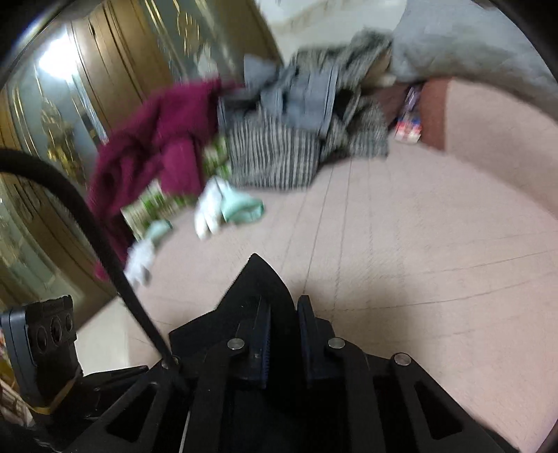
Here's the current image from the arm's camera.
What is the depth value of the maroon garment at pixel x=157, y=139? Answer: about 34.1cm
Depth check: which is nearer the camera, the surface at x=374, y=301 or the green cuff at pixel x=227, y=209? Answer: the surface at x=374, y=301
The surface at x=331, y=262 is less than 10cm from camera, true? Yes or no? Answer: no
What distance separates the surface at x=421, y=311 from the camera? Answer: about 15.1cm
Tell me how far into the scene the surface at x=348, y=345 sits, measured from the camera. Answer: about 7.3cm
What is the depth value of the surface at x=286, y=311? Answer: about 11.0cm
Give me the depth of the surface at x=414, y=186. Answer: about 26.9cm
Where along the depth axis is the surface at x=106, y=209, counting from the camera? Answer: about 32.9cm
